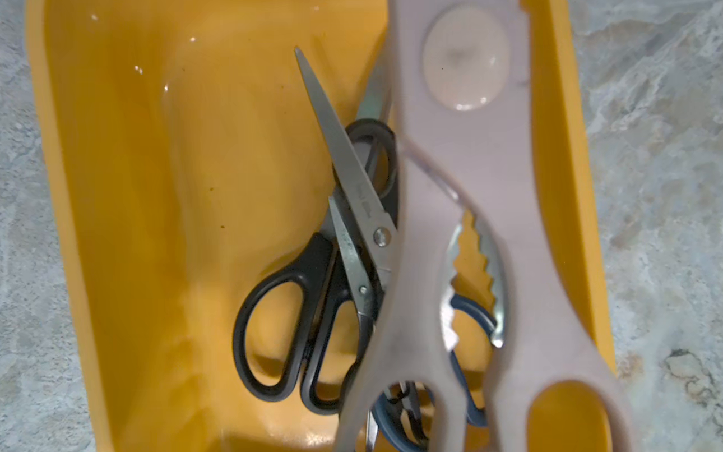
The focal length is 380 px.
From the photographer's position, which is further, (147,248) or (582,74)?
(582,74)

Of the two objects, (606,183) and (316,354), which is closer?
(316,354)

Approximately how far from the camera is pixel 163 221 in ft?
0.541

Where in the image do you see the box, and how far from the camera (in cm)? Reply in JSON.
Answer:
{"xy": [133, 214], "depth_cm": 14.8}

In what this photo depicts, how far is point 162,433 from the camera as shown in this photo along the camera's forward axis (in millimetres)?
135

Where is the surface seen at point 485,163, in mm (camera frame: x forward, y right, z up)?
(79, 24, 11)

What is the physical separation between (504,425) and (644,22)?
20.5cm

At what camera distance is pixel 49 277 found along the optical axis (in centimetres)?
17.1

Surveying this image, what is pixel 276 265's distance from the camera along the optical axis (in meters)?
0.176

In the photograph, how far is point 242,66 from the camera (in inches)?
7.08

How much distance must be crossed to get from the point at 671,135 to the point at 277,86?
0.630 feet

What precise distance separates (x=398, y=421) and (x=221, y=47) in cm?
17.5

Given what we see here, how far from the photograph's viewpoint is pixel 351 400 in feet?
0.271

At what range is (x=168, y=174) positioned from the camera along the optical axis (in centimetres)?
17.2

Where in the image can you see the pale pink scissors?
[465, 214]

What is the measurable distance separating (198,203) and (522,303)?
148 mm

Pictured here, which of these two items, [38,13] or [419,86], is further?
[38,13]

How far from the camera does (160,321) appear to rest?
151 millimetres

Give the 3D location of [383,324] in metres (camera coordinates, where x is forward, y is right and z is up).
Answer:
(0.081, 0.005, -0.021)
